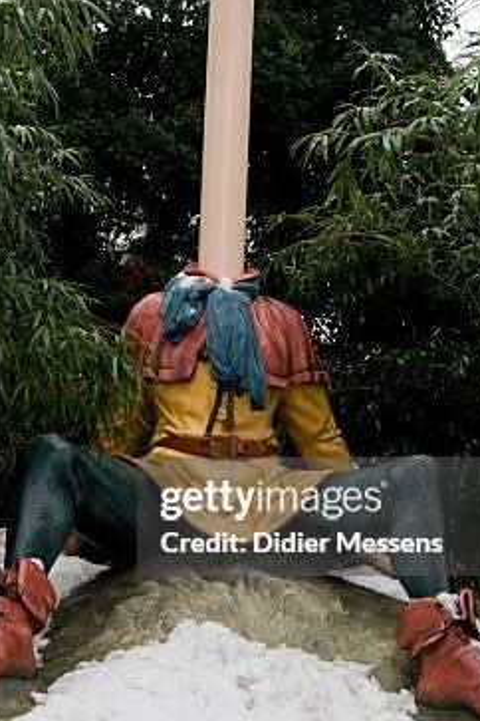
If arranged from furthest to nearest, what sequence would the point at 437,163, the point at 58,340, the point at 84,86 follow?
the point at 84,86 → the point at 437,163 → the point at 58,340

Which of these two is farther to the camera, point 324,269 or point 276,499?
point 324,269

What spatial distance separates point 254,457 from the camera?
350 cm

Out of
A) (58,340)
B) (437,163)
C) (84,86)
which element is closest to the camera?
(58,340)

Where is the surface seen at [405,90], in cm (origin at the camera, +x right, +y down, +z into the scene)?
(58, -94, 456)

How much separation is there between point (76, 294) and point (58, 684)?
3.11 ft

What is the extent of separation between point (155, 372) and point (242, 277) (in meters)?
0.36

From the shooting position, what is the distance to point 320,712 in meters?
2.96

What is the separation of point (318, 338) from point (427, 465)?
1998mm

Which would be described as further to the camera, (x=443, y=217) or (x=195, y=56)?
(x=195, y=56)

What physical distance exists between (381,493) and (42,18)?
145 cm

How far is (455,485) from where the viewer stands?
14.8ft

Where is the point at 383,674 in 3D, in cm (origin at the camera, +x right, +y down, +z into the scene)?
(34, 74, 315)

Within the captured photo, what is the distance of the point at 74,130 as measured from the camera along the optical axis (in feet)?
17.8

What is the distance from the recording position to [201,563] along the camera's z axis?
134 inches

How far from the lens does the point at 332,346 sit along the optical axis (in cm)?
518

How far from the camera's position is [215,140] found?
3656mm

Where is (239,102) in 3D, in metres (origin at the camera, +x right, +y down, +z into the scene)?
(0.00, -0.72, 3.68)

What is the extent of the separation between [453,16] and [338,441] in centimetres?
321

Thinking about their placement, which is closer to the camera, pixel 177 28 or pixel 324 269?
pixel 324 269

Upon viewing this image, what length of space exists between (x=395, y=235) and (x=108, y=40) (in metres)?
2.20

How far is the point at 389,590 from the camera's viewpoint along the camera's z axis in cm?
365

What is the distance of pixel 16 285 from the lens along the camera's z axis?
3.14m
